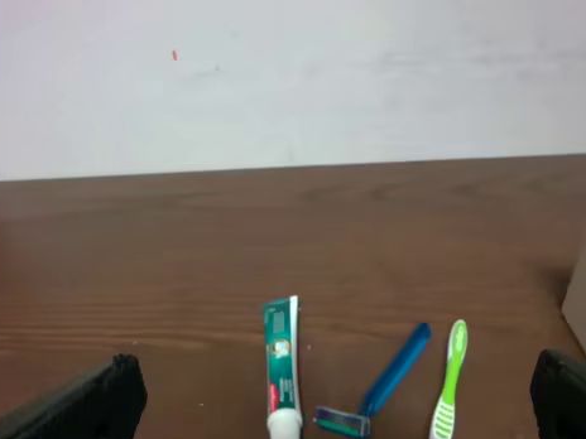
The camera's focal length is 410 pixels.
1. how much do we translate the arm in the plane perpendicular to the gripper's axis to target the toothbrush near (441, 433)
right: 69 mm, then down: 147 mm
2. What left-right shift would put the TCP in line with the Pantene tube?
left: 38 mm
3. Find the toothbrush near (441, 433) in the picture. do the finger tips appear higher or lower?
higher
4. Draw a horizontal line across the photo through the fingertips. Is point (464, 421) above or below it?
below
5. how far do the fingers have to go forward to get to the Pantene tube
approximately 204 mm
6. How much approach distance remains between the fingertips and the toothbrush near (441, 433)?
approximately 96 mm
